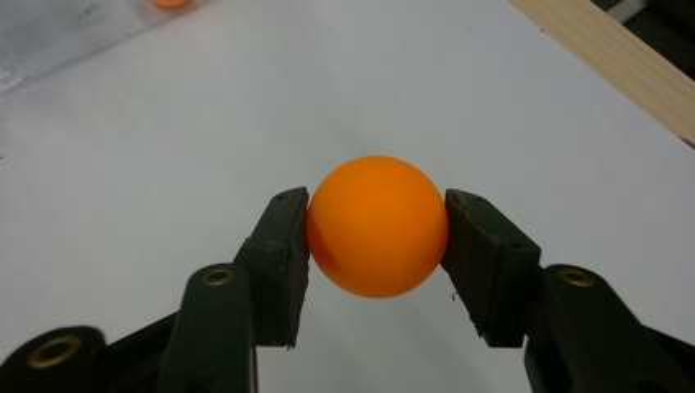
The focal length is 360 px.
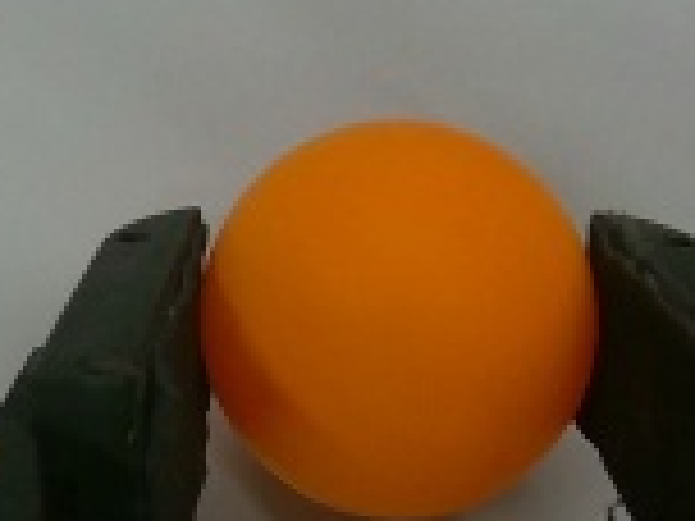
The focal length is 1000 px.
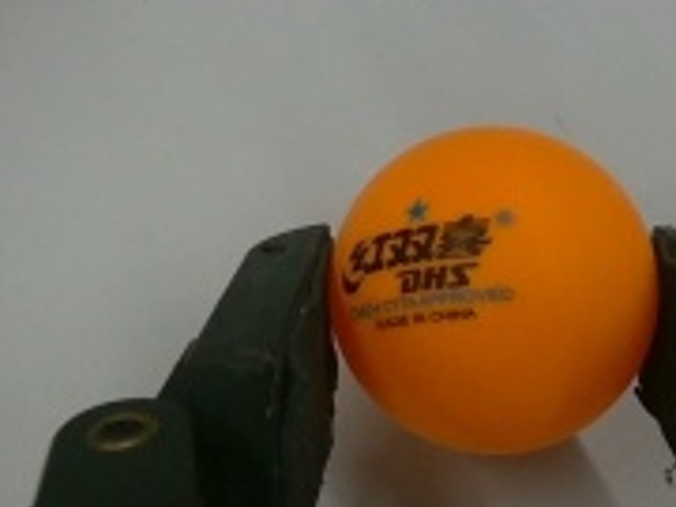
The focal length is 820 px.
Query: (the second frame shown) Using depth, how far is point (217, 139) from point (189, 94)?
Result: 0.8 centimeters.
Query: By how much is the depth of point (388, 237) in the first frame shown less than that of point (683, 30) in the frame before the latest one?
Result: 6.5 centimeters.
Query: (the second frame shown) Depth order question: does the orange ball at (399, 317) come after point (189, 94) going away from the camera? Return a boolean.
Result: False
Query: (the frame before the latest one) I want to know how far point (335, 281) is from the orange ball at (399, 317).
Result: 0.6 centimeters.
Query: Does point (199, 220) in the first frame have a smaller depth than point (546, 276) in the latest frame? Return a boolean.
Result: False
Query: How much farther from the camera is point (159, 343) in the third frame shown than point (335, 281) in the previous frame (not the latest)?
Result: 5.0 centimeters.
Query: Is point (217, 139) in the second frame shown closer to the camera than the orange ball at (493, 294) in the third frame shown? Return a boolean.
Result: False
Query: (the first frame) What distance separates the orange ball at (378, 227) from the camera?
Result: 7.9 centimeters.
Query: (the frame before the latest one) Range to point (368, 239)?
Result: 7.9 centimeters.
